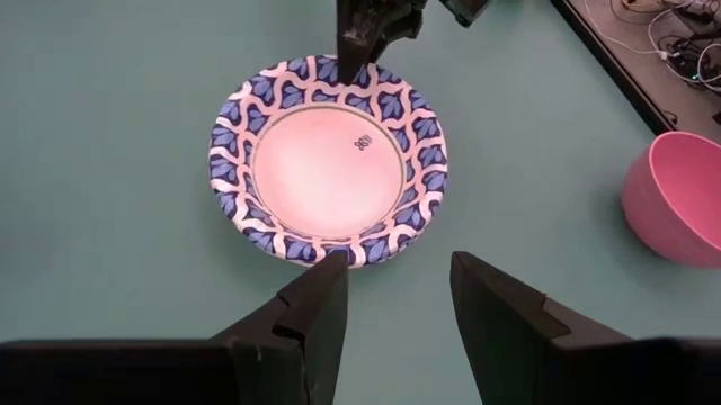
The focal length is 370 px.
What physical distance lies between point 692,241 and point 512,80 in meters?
0.272

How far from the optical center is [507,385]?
7.1cm

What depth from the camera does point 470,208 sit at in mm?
358

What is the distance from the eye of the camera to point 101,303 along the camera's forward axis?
0.248m

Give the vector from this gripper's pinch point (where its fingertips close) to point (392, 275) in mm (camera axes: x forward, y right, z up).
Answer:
(197, 11, -39)

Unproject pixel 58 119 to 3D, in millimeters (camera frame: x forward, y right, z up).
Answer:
(313, -267, 75)

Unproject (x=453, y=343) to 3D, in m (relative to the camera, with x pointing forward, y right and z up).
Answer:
(0.285, 0.067, -0.107)

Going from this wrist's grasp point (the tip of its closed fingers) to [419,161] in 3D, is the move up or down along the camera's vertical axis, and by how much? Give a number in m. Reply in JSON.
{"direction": "up", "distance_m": 0.056}

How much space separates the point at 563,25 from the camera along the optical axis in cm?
58.8

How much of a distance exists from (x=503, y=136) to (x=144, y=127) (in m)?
0.371

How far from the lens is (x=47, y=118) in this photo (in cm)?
31.2

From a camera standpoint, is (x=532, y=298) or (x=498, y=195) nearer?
(x=532, y=298)

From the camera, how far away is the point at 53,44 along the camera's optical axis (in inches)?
13.84

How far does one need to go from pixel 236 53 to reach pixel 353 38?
170 millimetres

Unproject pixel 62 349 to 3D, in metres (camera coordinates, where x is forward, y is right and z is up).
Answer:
(0.037, -0.031, -0.014)

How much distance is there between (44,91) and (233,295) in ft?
0.851

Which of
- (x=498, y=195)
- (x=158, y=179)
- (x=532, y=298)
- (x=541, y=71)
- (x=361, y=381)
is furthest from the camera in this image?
(x=541, y=71)

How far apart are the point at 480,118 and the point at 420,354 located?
0.282m

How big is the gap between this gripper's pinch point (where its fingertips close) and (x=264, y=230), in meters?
0.161

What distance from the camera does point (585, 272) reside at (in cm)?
34.8

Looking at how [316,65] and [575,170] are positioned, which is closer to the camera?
[316,65]

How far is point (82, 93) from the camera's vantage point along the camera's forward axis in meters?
0.331

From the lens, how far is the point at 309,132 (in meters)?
0.331

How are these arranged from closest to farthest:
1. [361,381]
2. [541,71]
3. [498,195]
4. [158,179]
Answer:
[361,381], [158,179], [498,195], [541,71]

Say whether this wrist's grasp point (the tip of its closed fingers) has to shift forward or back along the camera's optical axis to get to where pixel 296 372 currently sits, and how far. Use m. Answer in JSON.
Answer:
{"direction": "back", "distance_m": 0.052}

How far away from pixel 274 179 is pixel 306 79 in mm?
95

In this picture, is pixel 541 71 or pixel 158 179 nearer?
pixel 158 179
